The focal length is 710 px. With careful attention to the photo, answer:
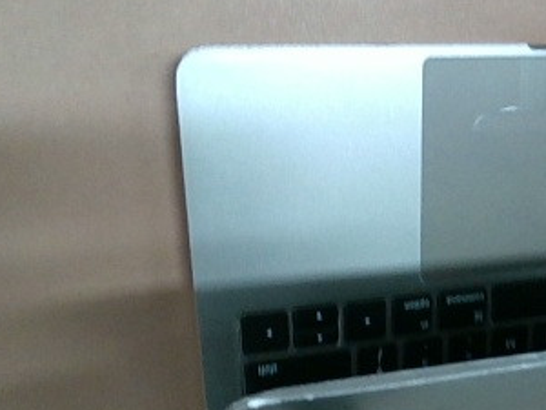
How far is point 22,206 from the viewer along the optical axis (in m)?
0.24

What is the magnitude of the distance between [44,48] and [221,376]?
0.12 metres

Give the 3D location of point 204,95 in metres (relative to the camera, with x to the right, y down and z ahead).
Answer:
(-0.021, -0.035, 0.238)

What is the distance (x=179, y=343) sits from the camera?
26.1 centimetres

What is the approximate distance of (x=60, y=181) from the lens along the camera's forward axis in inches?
9.46

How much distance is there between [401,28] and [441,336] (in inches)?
4.68

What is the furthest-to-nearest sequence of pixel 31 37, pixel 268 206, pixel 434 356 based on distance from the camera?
pixel 434 356 > pixel 268 206 > pixel 31 37

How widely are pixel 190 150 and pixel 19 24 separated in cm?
6.1

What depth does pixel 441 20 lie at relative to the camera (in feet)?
0.81

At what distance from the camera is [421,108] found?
0.25 metres

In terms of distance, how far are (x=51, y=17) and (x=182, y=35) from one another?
38 mm

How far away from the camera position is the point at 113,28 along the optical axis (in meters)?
0.23

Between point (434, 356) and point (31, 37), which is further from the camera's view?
point (434, 356)

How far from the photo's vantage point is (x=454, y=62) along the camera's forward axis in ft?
0.82

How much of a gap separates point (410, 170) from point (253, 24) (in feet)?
0.24

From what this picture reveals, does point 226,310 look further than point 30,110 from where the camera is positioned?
Yes

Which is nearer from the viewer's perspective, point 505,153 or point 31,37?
point 31,37

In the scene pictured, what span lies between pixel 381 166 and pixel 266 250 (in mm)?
51

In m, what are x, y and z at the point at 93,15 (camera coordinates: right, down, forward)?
(-0.053, -0.057, 0.230)

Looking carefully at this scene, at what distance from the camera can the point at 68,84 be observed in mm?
234

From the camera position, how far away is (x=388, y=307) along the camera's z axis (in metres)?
0.27

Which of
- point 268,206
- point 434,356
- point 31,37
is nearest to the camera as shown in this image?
point 31,37

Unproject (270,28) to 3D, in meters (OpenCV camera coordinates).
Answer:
(0.000, -0.058, 0.239)
